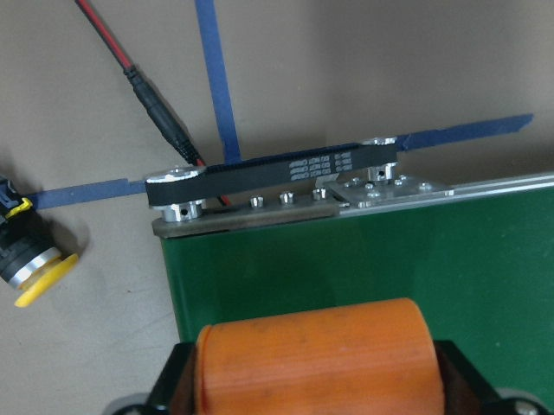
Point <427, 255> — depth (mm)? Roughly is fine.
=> 185 millimetres
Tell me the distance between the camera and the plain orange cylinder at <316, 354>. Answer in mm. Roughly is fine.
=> 133 millimetres
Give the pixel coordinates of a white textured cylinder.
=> I don't see the white textured cylinder anywhere in the frame.
